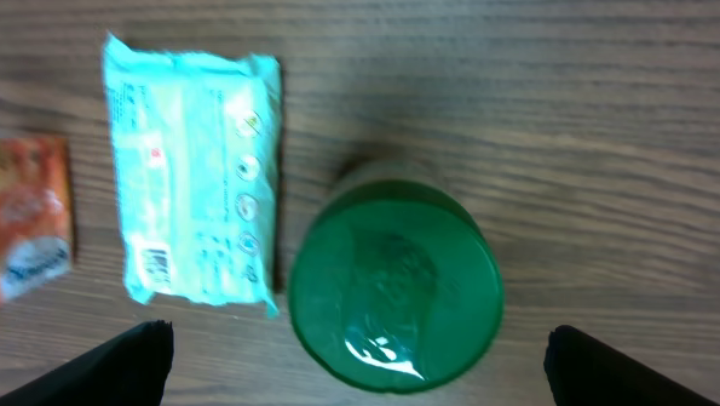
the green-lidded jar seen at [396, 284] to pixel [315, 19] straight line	130 millimeters
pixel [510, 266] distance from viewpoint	200 millimeters
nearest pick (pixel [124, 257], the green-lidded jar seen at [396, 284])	The green-lidded jar seen at [396, 284]
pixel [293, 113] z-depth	188 millimeters
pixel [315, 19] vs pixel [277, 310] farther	Pixel [277, 310]
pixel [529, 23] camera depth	171 millimeters
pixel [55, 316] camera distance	227 millimeters
